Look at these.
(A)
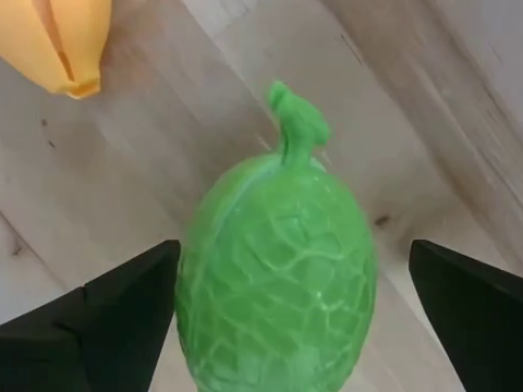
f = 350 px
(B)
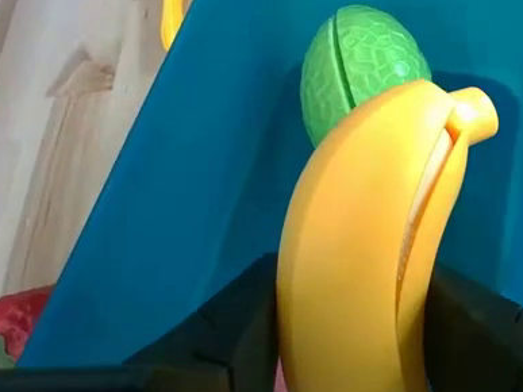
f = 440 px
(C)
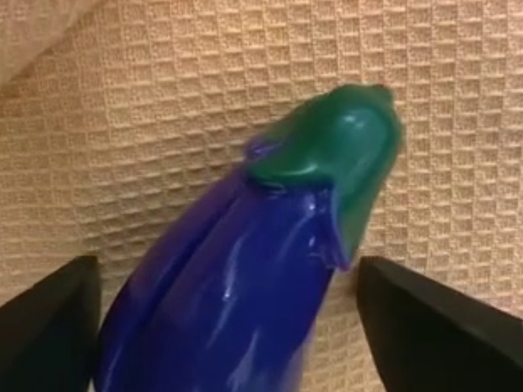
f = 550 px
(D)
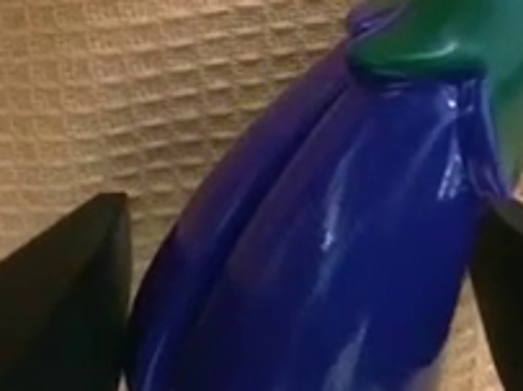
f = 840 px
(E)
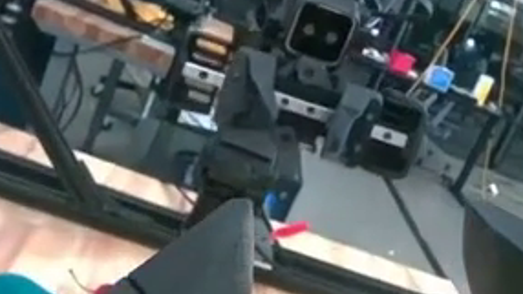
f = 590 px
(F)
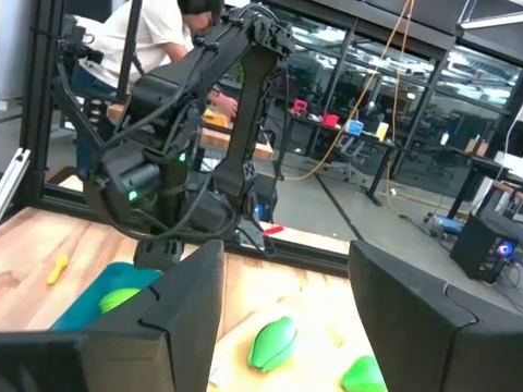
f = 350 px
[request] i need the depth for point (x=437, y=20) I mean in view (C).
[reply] Around 10.7 cm.
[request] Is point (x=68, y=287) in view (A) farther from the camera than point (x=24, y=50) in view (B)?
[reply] No.
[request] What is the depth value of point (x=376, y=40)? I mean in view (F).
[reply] Around 424.0 cm.
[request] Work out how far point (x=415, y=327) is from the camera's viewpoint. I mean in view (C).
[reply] Around 9.1 cm.
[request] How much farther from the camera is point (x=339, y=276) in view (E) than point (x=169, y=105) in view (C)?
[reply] 66.5 cm.
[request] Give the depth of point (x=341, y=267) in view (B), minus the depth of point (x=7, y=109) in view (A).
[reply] -3.3 cm.
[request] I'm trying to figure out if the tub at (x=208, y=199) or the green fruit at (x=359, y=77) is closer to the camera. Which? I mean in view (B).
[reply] The green fruit.
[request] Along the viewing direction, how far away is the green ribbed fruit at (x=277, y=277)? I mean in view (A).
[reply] Around 7.9 cm.
